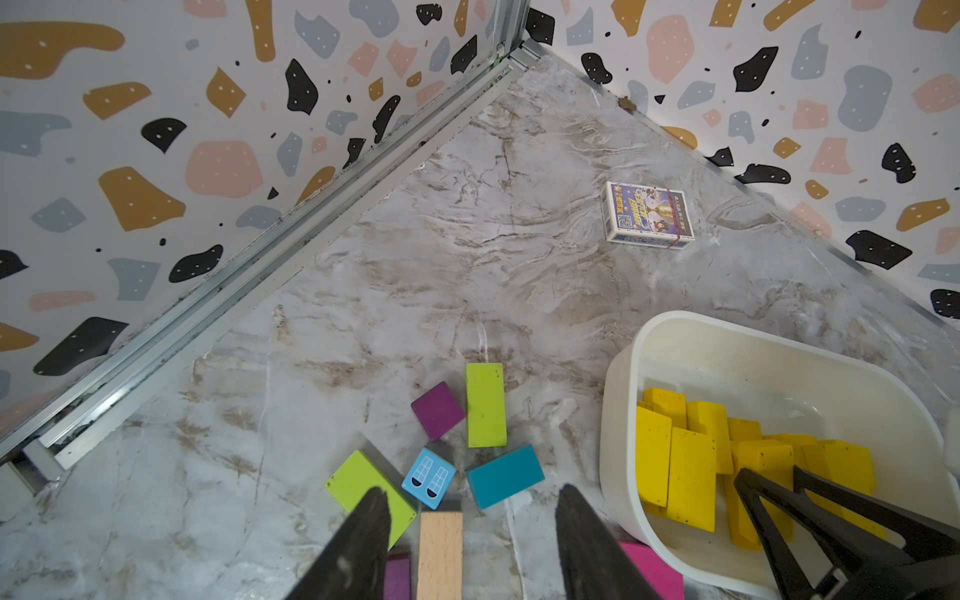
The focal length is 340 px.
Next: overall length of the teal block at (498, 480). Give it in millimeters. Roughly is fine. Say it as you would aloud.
forty-nine millimetres
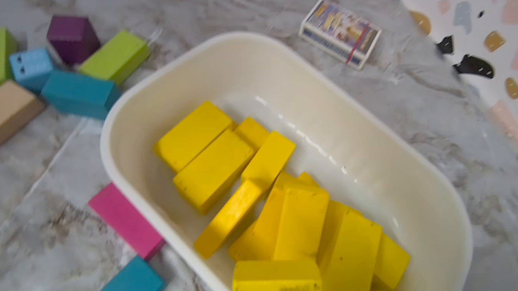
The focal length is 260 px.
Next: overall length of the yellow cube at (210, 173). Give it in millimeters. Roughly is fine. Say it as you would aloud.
sixty-one millimetres
